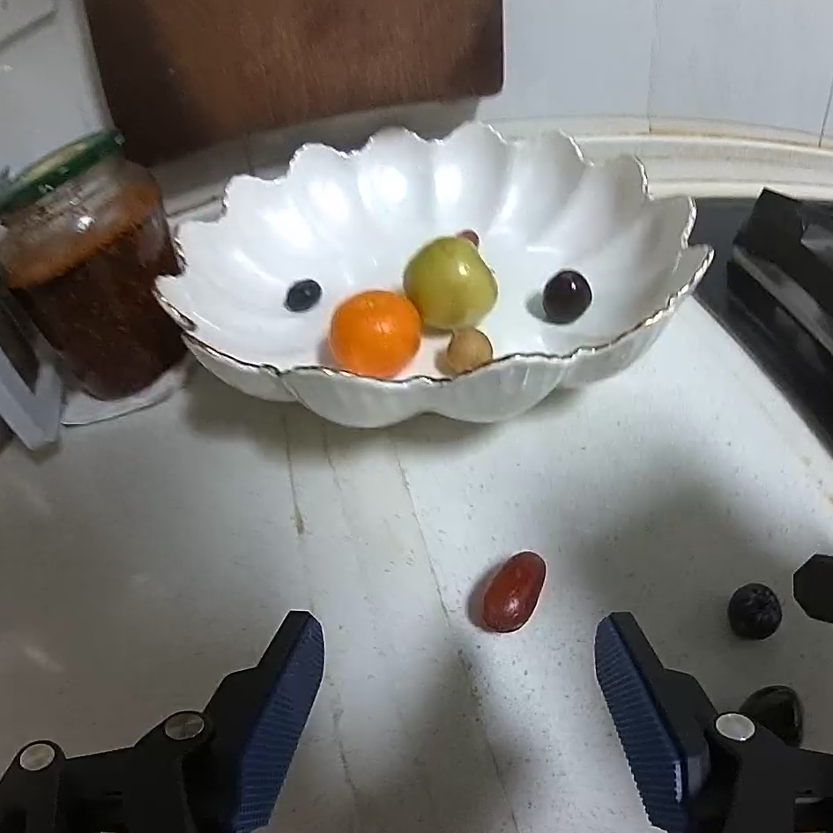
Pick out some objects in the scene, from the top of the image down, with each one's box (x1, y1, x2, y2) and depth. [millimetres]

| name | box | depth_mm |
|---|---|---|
| white scalloped bowl | [157, 123, 712, 428] | 287 |
| green fruit | [404, 236, 498, 331] | 248 |
| dark purple grape | [542, 270, 592, 324] | 265 |
| blueberry | [284, 279, 322, 313] | 294 |
| small brown fruit | [442, 328, 493, 375] | 244 |
| blueberry | [727, 583, 782, 640] | 173 |
| blueberry | [740, 685, 804, 747] | 142 |

